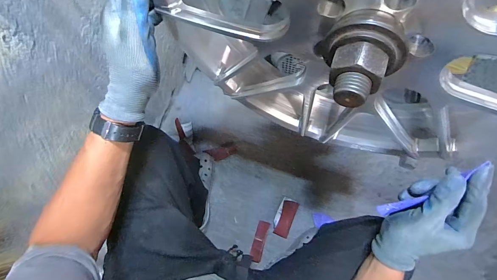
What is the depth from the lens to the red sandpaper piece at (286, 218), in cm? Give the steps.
Opposite edges: (292, 200), (278, 236)
Actual span parallel to the image plane ≈ 12.6 cm
Span in pixels = sqrt((292 - 278)^2 + (236 - 200)^2) = 39 px
Focal length ≈ 260 px
Distance from the camera = focal length * actual span / span in pixels = 260 * 12.6 / 39 = 84.0 cm
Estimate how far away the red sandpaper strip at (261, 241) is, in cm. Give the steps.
Opposite edges: (264, 221), (253, 261)
Actual span parallel to the image plane ≈ 13.6 cm
Span in pixels = sqrt((264 - 253)^2 + (261 - 221)^2) = 41 px
Distance from the camera = focal length * actual span / span in pixels = 260 * 13.6 / 41 = 86.2 cm
